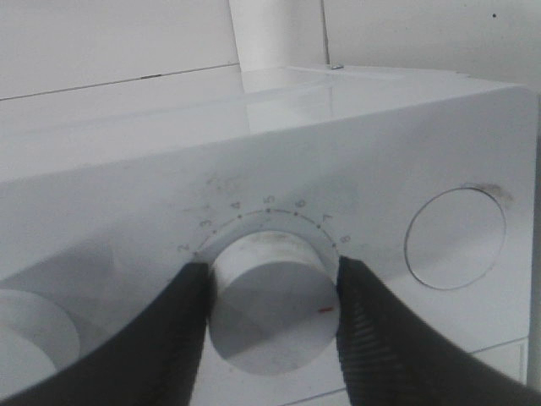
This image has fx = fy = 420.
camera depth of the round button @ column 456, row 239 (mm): 138
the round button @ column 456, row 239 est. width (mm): 36
